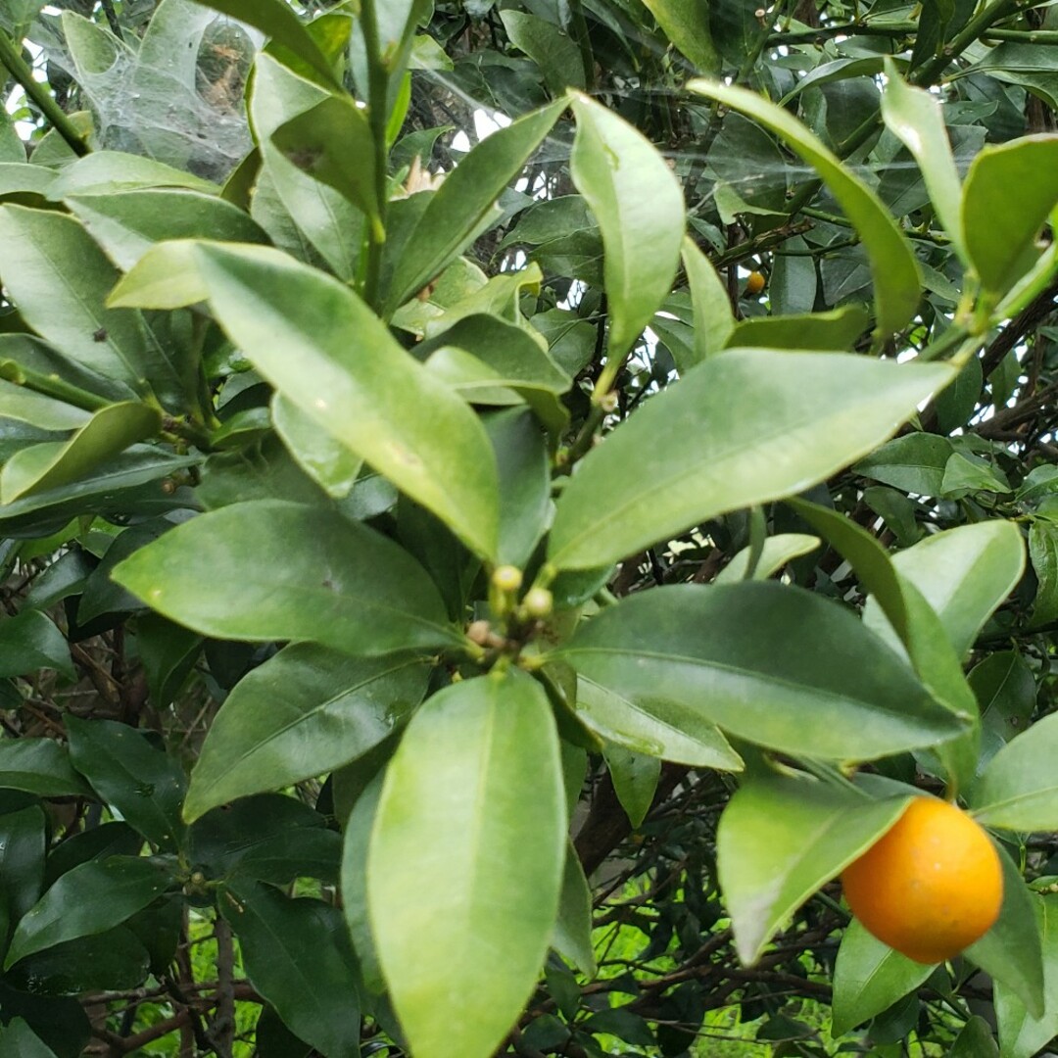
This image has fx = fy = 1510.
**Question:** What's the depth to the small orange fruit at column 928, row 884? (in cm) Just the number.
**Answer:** 28

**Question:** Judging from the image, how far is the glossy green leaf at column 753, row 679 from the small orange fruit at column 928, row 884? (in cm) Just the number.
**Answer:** 5

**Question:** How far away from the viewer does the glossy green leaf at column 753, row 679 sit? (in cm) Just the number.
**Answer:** 28

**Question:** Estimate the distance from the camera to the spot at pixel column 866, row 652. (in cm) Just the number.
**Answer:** 27

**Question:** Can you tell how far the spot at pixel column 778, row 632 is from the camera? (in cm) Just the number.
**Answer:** 28

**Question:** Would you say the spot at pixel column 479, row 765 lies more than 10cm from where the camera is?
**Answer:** Yes.

